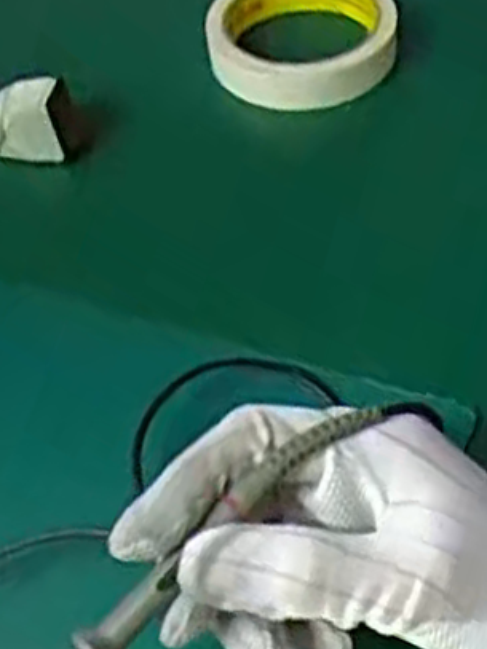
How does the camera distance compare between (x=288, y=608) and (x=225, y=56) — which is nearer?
(x=288, y=608)

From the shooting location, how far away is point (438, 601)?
0.280 meters

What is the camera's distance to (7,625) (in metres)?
0.381

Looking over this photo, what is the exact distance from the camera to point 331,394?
43.1cm

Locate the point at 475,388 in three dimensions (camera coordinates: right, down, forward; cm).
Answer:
(20.9, 5.8, 98.3)

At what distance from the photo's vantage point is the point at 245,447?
0.299 meters

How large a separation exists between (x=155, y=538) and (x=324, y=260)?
0.702 metres

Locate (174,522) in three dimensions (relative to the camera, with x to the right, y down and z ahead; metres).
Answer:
(-0.018, 0.051, 0.287)

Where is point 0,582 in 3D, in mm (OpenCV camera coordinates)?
(-84, 90, 392)

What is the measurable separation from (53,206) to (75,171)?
0.020 metres

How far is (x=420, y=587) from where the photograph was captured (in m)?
0.280

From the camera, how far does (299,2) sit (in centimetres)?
60.6

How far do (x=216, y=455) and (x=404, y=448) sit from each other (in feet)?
0.171

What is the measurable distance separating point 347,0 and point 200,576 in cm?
39.6

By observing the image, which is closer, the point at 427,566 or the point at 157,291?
the point at 427,566

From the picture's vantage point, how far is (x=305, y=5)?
0.607 meters

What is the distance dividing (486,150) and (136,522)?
61.4cm

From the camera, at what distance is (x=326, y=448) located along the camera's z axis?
0.303 m

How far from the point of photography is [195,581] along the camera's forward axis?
0.285 meters

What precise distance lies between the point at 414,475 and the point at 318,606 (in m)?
0.045
